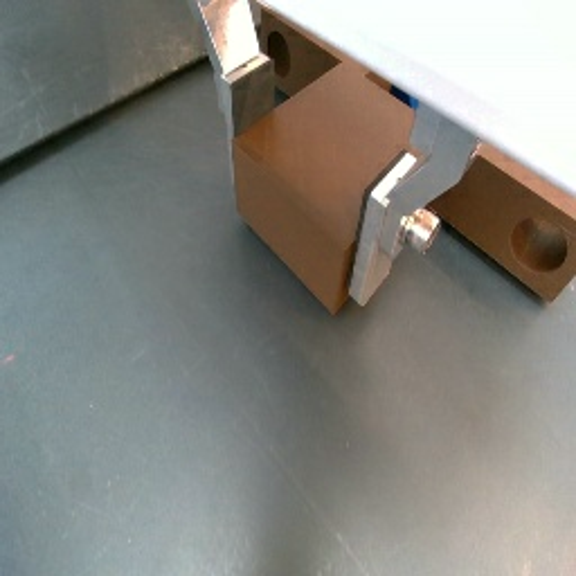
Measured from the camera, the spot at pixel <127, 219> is 168 mm away.
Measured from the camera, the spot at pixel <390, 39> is 68 mm away.
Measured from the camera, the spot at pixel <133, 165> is 186 mm away.
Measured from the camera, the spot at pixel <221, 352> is 137 mm away.
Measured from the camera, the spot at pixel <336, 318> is 145 mm away.
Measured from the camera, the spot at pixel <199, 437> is 122 mm away.
